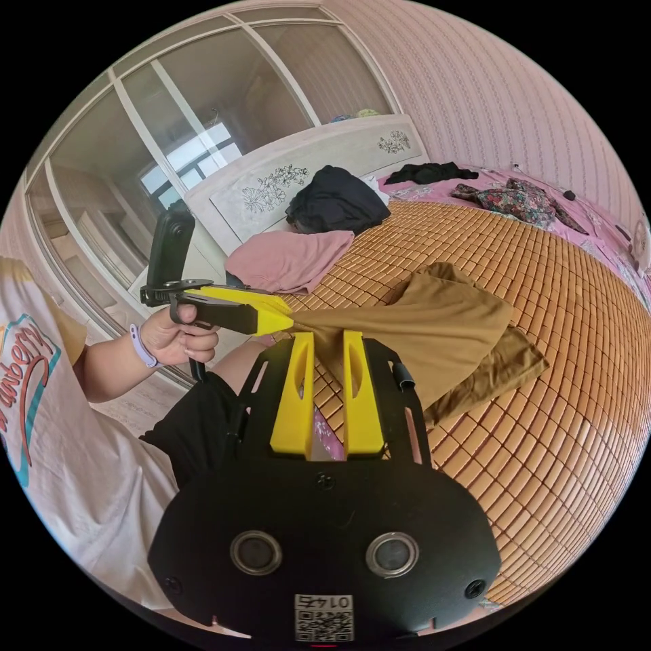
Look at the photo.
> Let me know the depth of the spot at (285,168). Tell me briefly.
About 37.6 inches.
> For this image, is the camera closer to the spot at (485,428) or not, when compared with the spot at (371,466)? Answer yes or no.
No.
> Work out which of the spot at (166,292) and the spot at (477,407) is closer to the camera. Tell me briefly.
That's the spot at (166,292).
